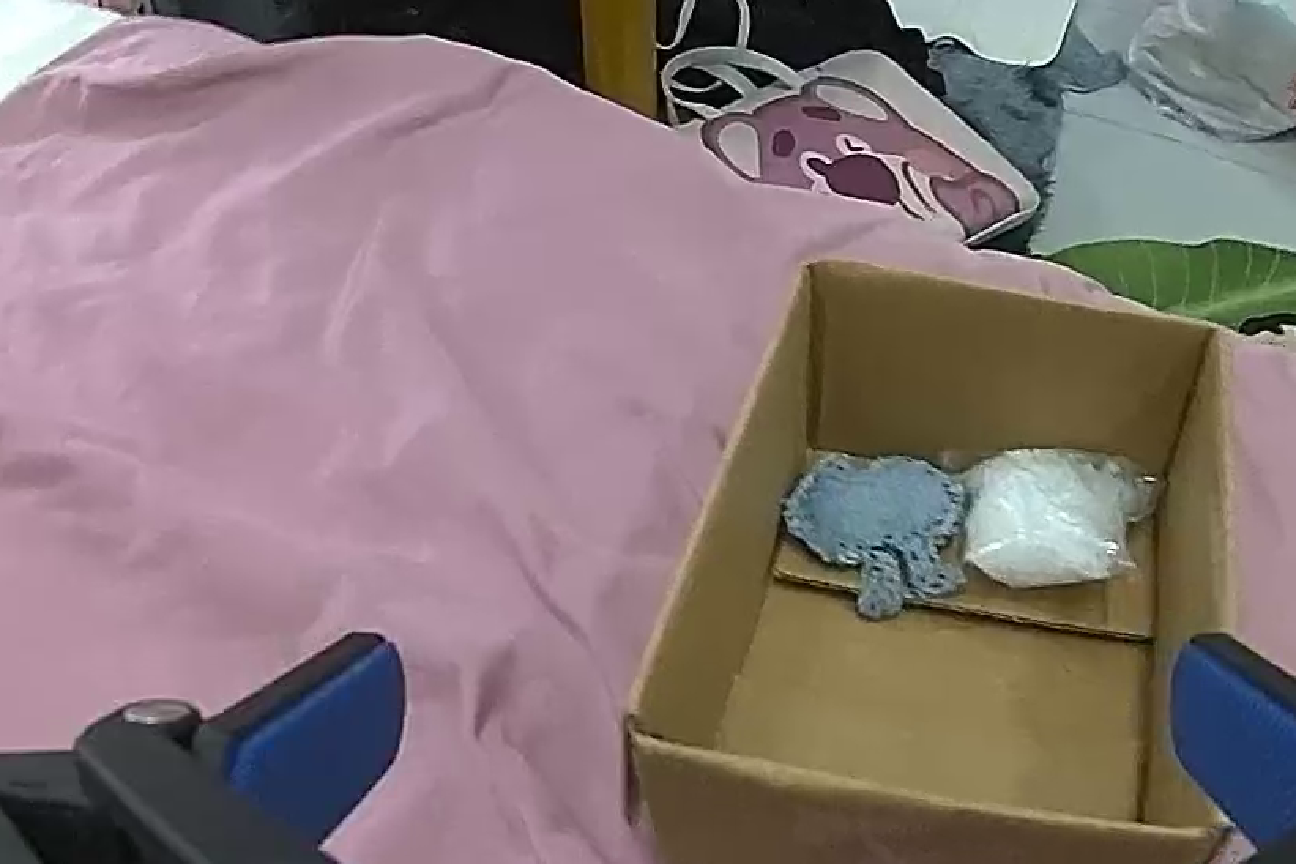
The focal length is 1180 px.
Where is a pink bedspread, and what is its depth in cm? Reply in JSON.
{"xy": [238, 355], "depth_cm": 47.9}
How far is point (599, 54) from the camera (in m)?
1.094
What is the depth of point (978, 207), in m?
1.157
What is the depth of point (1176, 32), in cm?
133.5
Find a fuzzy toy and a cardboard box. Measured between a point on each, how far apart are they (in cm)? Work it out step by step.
Fuzzy toy: pixel (886, 519), depth ≈ 41.0 cm
Cardboard box: pixel (965, 760), depth ≈ 36.8 cm
Offset across the image ≈ 7.9 cm
Depth offset = 41.0 - 36.8 = 4.2 cm
Straight-line distance = √(offset across the image² + depth offset²) = √(7.9² + 4.2²) = 8.9 cm
